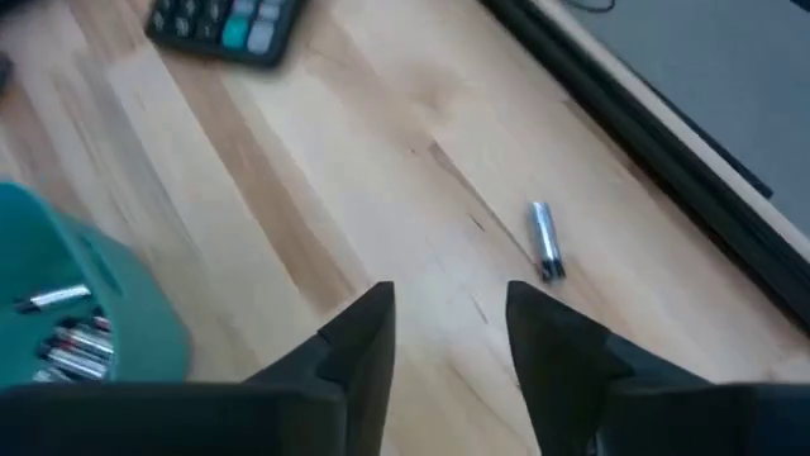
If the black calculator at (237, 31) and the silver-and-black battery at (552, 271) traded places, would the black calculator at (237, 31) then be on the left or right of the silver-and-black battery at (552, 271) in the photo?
right
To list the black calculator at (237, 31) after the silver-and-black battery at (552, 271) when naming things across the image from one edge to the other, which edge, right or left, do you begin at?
right
